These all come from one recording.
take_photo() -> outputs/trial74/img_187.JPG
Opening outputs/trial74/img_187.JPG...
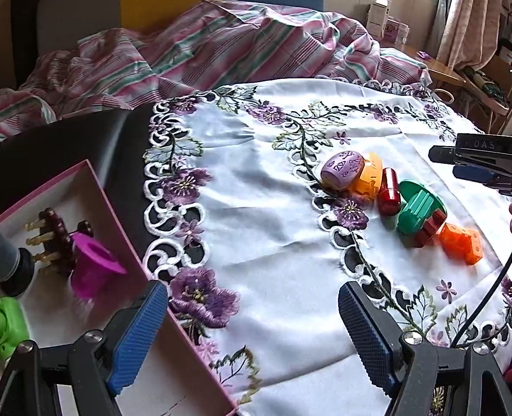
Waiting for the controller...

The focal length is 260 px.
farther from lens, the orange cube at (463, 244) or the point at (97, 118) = point at (97, 118)
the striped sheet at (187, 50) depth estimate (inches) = 23
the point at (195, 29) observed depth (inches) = 23
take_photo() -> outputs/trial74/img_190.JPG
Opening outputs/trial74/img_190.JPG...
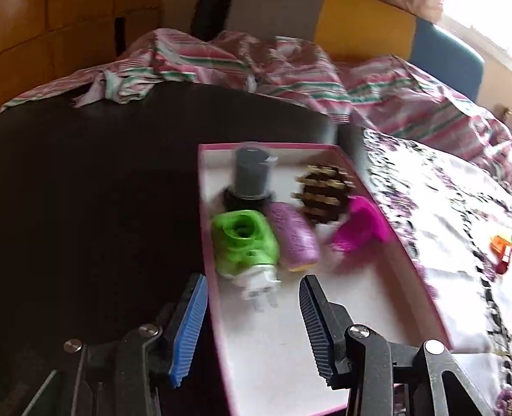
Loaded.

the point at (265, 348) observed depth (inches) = 7
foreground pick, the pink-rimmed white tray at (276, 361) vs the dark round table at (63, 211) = pink-rimmed white tray
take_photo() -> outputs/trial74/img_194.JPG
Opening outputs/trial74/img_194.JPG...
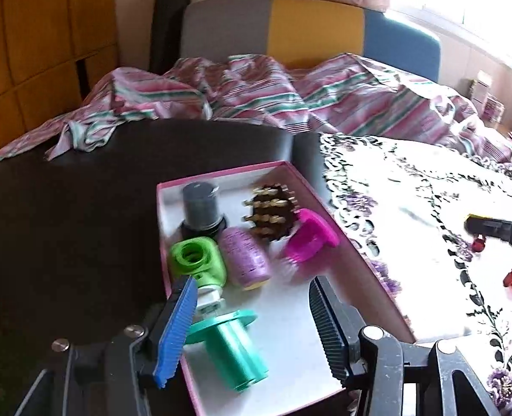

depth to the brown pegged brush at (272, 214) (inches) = 11
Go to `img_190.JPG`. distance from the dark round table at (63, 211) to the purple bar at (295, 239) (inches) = 11
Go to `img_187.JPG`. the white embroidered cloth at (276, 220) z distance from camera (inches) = 10
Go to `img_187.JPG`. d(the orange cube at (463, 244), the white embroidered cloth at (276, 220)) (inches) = 9
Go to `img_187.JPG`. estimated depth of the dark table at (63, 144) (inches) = 14
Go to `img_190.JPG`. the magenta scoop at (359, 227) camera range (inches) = 10
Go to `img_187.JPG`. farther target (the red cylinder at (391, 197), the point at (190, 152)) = point at (190, 152)
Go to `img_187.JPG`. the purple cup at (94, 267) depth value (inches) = 7
